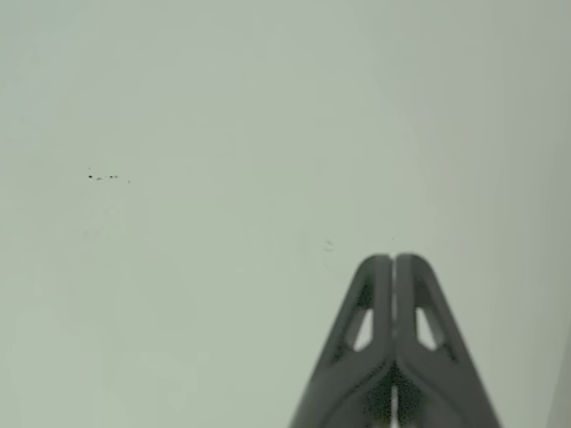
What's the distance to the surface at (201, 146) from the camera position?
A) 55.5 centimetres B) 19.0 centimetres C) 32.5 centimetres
A) 55.5 centimetres
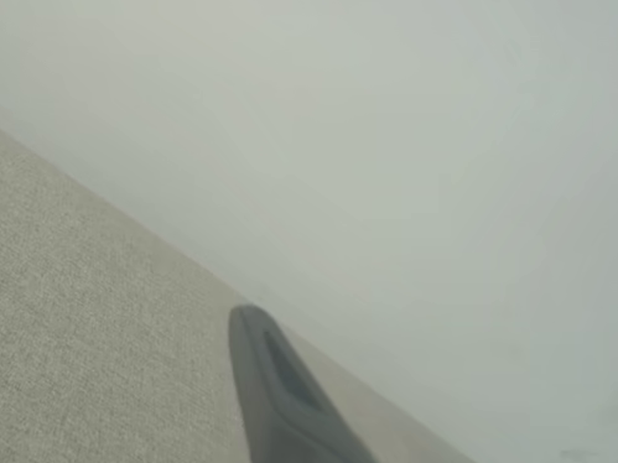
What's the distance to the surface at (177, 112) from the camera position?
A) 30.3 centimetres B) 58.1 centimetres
B) 58.1 centimetres
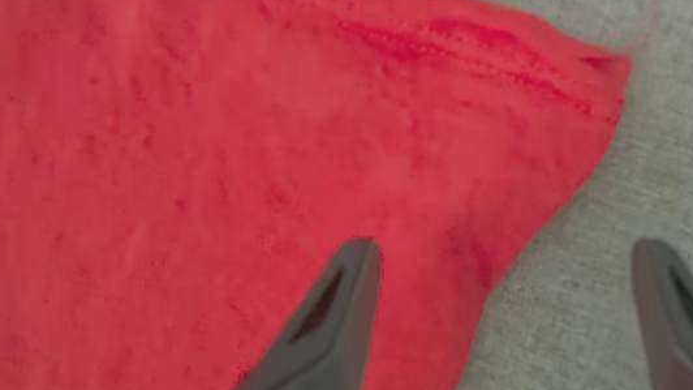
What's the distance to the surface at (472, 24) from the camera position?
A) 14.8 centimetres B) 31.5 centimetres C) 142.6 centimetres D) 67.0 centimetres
A) 14.8 centimetres
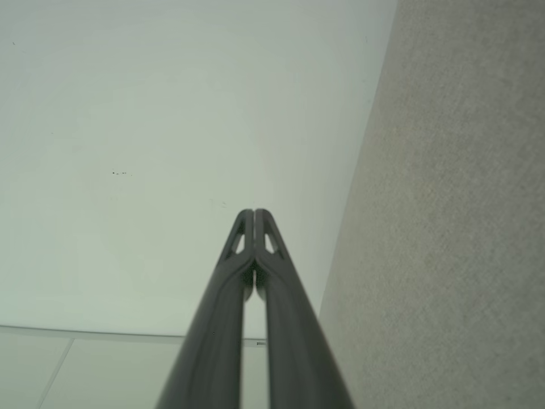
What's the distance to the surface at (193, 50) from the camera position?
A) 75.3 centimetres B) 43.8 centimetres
B) 43.8 centimetres
